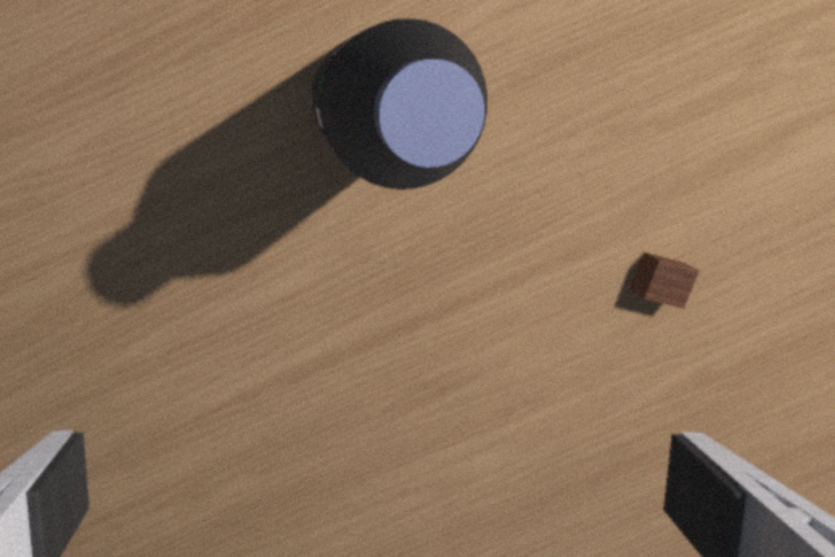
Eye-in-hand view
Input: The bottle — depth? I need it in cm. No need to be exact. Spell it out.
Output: twenty centimetres
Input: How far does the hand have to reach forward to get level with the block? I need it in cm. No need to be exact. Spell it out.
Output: twenty-four centimetres
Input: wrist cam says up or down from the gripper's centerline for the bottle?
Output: up
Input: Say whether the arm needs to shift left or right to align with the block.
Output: right
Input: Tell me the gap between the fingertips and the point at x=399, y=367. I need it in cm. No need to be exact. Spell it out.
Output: twenty-six centimetres
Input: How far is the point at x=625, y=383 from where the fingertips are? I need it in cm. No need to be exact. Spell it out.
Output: thirty-one centimetres
